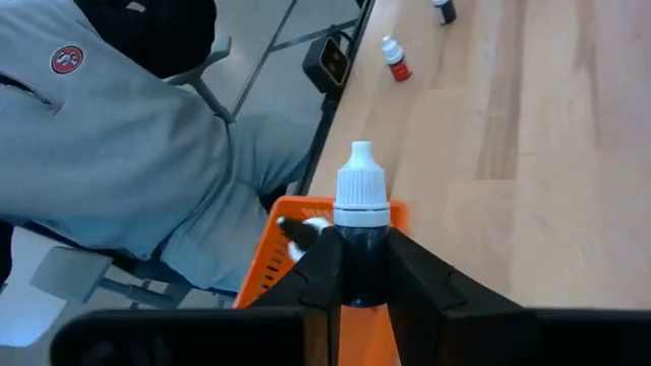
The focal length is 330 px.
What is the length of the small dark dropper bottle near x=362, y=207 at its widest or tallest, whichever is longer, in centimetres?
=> 4.8 centimetres
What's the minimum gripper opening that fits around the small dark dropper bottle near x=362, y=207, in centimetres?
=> 1.6 centimetres
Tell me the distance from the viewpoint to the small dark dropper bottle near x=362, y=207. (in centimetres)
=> 9.5 centimetres
